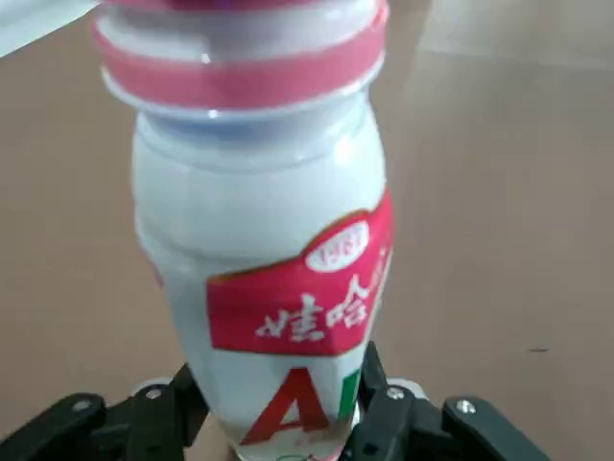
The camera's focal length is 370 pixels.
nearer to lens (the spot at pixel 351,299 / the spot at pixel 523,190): the spot at pixel 351,299
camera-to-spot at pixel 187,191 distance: 5.6 centimetres
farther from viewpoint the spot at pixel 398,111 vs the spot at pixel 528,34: the spot at pixel 528,34
